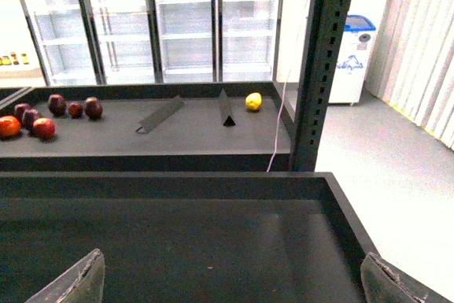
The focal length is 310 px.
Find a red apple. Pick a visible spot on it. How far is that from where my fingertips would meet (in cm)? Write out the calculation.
Where the fingertips would meet: at (231, 263), depth ≈ 10.0 cm
Red apple: at (43, 125), depth ≈ 114.4 cm
Forward = object depth − fingertip depth = 114.4 − 10.0 = 104.4 cm
Right of the fingertips ≈ -60.8 cm
Down from the fingertips ≈ -27.0 cm
Distance = √(forward² + right² + down²) = √(104.4² + (-60.8)² + (-27.0)²) = 123.8 cm
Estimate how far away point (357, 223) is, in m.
0.627
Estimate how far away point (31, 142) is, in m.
1.129
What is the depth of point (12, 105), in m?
1.316
